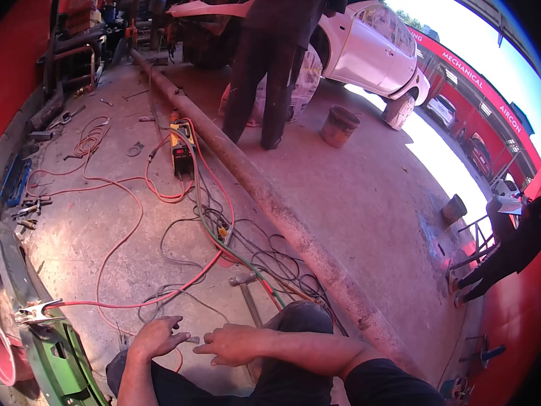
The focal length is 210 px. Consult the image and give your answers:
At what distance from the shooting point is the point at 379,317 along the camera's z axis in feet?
2.126

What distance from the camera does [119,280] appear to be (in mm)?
650

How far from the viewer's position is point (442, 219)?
1.853 metres

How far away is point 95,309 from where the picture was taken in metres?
0.518

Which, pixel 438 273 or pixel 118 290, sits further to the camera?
pixel 438 273

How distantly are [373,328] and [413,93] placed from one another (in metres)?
3.742

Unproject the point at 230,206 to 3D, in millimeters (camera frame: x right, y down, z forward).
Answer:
(-208, 20, 1062)

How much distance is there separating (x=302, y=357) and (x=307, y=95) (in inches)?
73.26

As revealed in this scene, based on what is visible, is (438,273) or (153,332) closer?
(153,332)

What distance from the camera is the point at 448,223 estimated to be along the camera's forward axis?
5.899 feet

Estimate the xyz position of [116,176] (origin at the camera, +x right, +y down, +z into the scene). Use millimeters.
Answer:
(-873, -162, 940)

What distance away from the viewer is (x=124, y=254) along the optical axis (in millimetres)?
717

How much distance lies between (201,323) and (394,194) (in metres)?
1.858

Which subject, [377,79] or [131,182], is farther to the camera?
[377,79]

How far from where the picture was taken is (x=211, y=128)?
1.044 meters

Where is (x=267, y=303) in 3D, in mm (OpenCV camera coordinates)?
(-6, 432, 814)

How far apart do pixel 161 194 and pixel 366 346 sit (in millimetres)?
1062

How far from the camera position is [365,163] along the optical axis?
1.862 meters

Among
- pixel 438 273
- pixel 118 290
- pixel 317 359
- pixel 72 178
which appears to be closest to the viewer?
pixel 317 359

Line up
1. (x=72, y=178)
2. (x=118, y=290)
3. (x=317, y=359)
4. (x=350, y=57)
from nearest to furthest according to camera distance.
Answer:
(x=317, y=359) < (x=118, y=290) < (x=72, y=178) < (x=350, y=57)

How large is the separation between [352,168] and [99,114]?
2.270m

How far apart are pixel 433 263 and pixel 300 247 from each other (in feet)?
4.809

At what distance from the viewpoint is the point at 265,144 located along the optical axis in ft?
4.651
